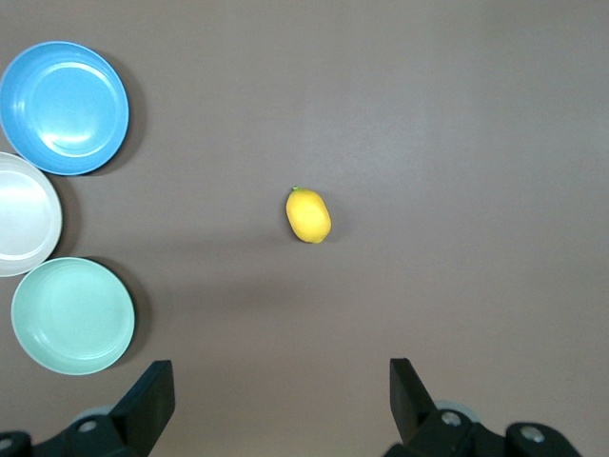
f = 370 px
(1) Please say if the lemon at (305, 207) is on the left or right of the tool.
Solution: Right
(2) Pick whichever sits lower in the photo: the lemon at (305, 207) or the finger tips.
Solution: The finger tips
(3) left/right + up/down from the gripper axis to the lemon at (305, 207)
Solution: 1.3 cm to the right; 4.9 cm up
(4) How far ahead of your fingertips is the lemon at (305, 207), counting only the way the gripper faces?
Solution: 38.5 cm
